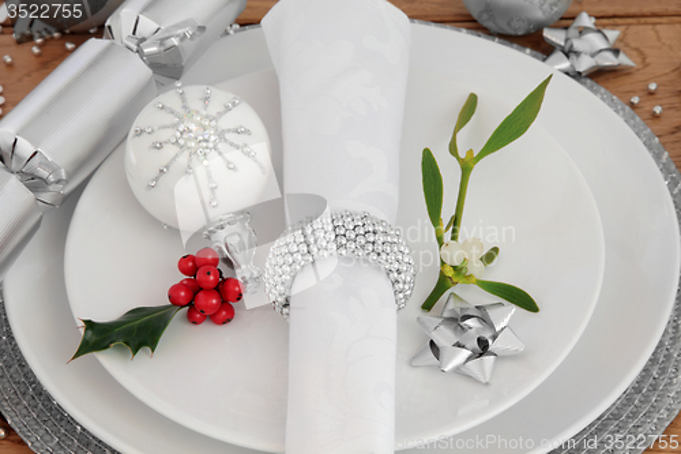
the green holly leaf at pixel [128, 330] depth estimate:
33.1 cm.
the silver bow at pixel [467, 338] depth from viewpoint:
33.3 cm.
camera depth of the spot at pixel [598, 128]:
41.4 cm.
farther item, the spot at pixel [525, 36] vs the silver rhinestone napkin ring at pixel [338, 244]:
The spot at pixel [525, 36].
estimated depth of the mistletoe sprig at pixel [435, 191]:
35.1 cm.
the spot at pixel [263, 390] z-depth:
33.1 cm.
